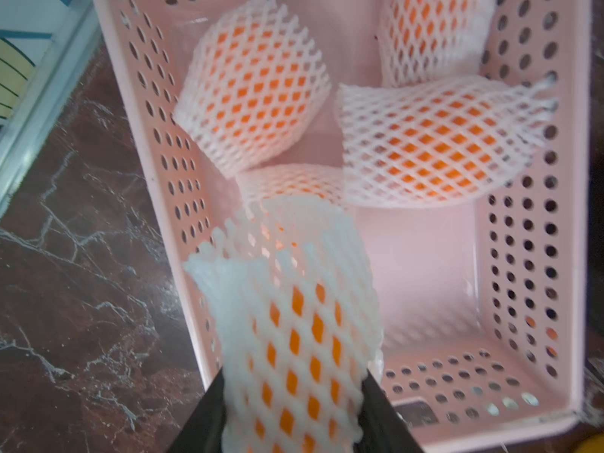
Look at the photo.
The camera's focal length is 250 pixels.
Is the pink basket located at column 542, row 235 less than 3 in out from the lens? no
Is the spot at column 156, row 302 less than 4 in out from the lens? no
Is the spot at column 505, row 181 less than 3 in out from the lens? no
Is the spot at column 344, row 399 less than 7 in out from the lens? yes
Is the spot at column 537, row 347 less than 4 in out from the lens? no
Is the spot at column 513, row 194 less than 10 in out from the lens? yes
